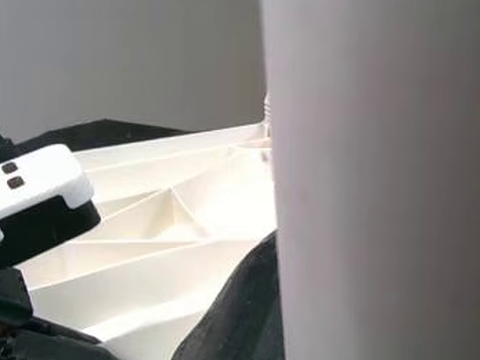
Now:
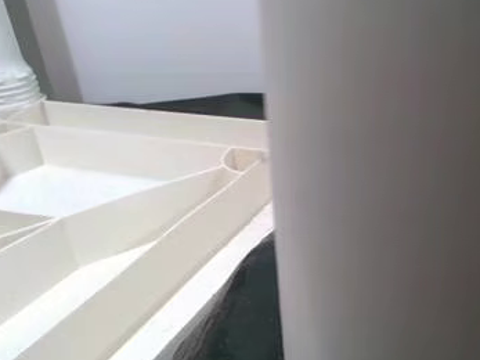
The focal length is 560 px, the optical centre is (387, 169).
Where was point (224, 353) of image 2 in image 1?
on the gripper
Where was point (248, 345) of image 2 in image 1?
on the gripper
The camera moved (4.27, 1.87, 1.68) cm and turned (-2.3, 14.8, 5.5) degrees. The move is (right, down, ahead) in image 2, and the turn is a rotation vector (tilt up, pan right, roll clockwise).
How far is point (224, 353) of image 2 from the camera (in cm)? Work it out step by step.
In image 1: it moves with the camera, so can't triangulate
Estimated depth ≈ 6.2 cm
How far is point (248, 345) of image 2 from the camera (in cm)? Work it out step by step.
In image 1: it moves with the camera, so can't triangulate
Estimated depth ≈ 6.3 cm
